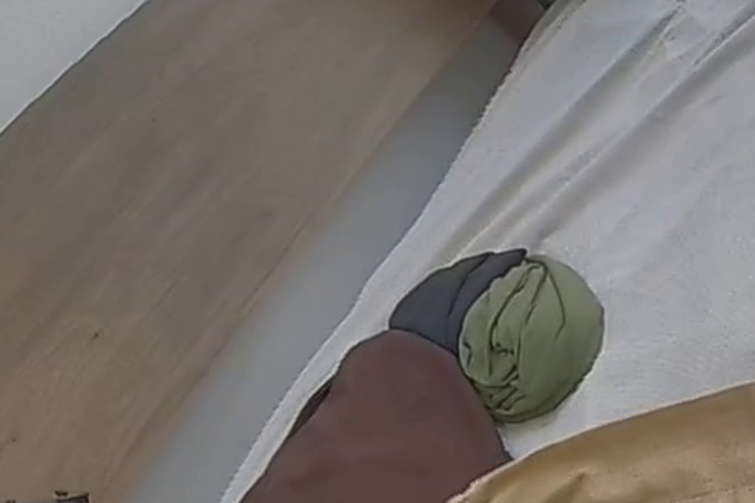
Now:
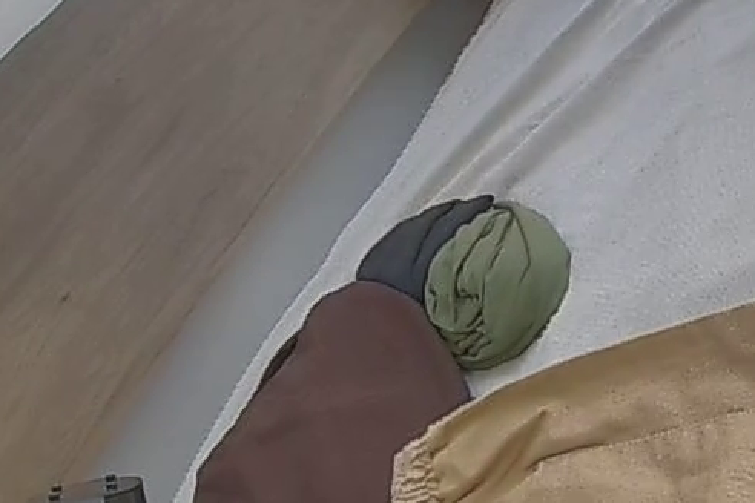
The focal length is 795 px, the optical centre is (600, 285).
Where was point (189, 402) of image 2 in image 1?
[219, 443]
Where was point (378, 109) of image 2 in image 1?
[407, 154]
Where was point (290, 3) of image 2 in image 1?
[323, 48]
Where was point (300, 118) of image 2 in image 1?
[330, 162]
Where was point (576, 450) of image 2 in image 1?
out of view
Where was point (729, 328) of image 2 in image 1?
out of view
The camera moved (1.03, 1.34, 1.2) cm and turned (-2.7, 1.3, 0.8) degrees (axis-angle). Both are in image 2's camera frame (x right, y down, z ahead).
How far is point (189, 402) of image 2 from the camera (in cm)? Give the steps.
Same point in image 1: (219, 443)
Lens distortion: too large to triangulate
Depth by eye: about 91.5 cm
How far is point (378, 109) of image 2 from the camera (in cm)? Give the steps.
Same point in image 1: (407, 154)
Lens distortion: small
Corrected for the turn = (407, 154) rotated by (2.7, -1.3, -0.8) degrees = (384, 117)
Shift in y = 117 - 109 = 8 px, too small to triangulate
Depth by eye: about 118.4 cm
